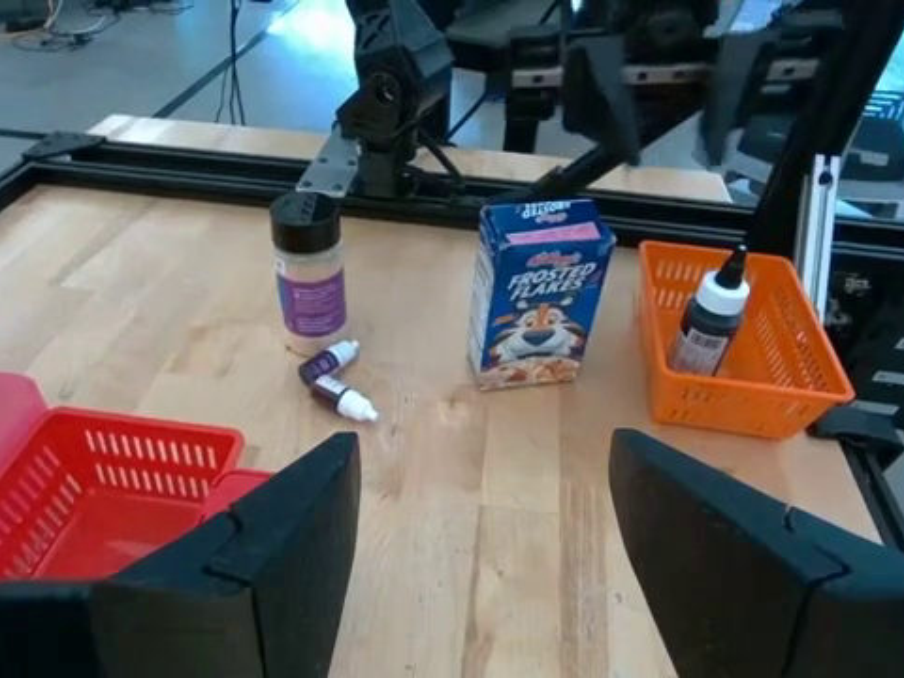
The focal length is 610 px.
Shifting my gaze from the spice jar to the dropper bottle near (707, 321) in this shot, do my eyes move left or right?
Answer:
Right.
If the spice jar were pushed straight toward the dropper bottle near (707, 321), which way would it move from the camera's view, right or left?
Answer:
Right.
